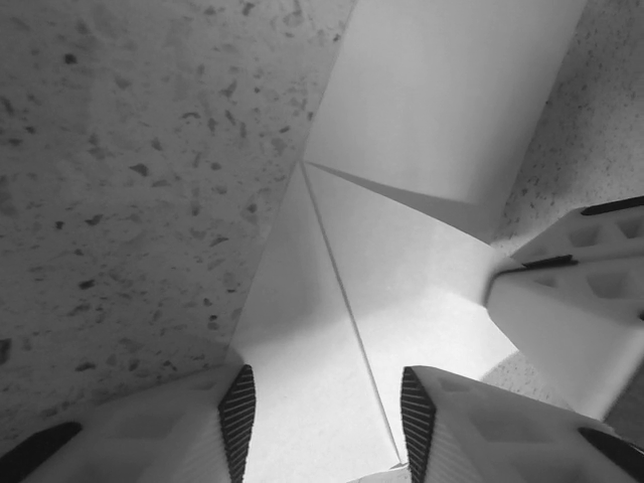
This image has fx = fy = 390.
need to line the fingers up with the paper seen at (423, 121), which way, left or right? Right.
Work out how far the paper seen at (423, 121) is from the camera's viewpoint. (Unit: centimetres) 10.7 cm.
